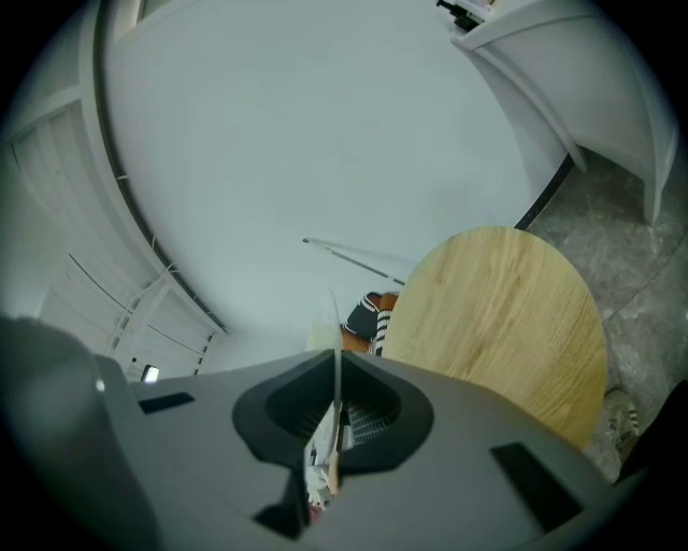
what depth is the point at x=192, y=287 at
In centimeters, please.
165.3 cm

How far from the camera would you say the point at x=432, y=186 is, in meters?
0.565 m

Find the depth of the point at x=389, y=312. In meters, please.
1.030 m

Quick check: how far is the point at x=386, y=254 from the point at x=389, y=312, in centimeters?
40.1 cm

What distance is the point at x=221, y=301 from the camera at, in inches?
69.8 in

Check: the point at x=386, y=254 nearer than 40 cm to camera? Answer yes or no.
no

